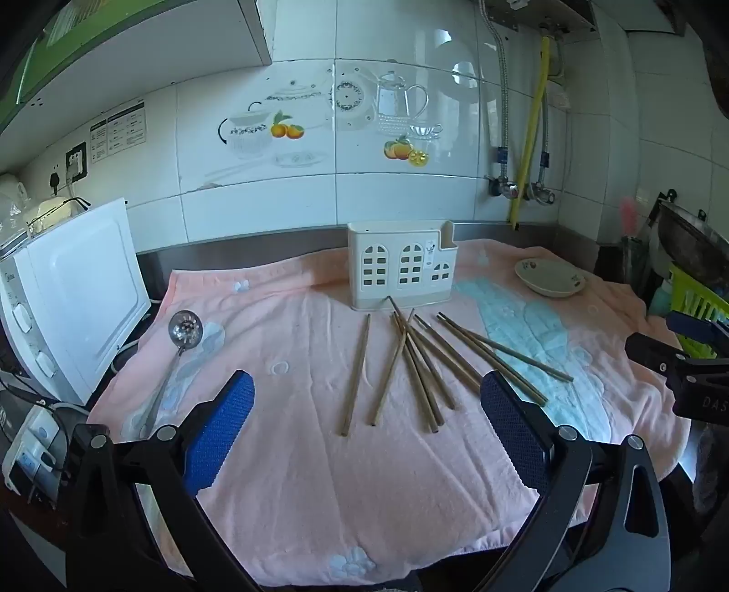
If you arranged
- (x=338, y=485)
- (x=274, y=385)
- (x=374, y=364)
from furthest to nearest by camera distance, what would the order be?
(x=374, y=364)
(x=274, y=385)
(x=338, y=485)

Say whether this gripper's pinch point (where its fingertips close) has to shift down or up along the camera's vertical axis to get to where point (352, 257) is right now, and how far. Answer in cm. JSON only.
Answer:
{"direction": "up", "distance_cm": 9.5}

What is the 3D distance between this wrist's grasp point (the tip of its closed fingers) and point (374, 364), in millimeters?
246

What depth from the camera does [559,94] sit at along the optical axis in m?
0.473

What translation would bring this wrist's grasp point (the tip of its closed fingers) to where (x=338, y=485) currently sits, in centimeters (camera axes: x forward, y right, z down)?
(8.6, -2.7, 14.3)

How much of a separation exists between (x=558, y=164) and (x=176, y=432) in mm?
914

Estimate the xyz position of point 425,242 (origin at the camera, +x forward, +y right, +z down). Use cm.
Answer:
(45.2, 9.5, -8.6)

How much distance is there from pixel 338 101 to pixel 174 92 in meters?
0.349

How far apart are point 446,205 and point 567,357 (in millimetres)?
417

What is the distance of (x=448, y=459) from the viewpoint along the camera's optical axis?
239 mm

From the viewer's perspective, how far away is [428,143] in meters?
0.530

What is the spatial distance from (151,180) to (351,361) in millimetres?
545

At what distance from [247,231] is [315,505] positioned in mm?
508

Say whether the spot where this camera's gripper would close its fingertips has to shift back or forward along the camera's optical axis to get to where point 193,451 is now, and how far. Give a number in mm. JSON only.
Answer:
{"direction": "back", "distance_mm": 70}

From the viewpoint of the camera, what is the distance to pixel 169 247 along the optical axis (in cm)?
49.6

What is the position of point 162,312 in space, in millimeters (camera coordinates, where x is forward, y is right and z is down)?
(457, -413, 35)

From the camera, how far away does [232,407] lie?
0.090 metres

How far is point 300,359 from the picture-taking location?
375 mm

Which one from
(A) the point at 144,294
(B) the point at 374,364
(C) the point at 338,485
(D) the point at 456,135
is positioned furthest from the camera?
(D) the point at 456,135

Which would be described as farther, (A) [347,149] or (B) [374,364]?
(A) [347,149]

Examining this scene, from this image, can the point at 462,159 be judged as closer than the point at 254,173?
No

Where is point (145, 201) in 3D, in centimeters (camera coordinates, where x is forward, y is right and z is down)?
(43.8, -47.7, -19.9)

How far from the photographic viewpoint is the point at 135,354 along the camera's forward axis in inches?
12.52

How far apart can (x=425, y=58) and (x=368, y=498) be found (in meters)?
0.734

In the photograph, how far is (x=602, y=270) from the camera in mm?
557

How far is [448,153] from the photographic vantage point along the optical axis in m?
0.548

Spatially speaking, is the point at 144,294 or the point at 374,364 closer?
the point at 374,364
